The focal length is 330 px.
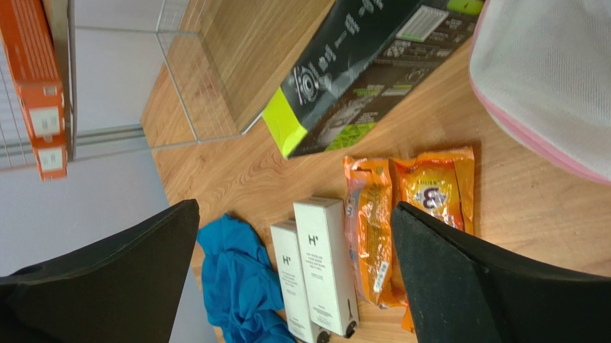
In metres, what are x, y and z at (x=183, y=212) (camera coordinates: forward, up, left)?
(0.130, -0.016, 0.049)

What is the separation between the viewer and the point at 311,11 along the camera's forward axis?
0.369 meters

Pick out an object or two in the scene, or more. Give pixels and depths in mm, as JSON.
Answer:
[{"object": "black box", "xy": [363, 61], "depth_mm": 219}]

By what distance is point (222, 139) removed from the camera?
21.53 inches

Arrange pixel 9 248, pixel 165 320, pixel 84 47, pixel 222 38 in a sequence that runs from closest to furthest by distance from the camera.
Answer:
1. pixel 165 320
2. pixel 222 38
3. pixel 84 47
4. pixel 9 248

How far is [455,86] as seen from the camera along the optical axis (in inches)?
10.89

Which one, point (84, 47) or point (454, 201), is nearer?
point (454, 201)

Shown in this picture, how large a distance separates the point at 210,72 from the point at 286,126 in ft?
1.074

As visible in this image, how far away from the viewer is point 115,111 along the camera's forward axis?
0.808 meters

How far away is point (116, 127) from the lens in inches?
34.30

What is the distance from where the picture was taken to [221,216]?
2.155ft

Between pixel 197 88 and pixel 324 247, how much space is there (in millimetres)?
396

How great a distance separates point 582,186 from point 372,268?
0.192 m

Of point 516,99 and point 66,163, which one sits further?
point 66,163

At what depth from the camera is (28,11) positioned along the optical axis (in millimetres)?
214

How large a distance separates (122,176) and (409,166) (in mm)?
809

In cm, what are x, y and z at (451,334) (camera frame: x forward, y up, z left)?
(9.3, -4.5, -4.1)

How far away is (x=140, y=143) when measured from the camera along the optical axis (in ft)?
2.992
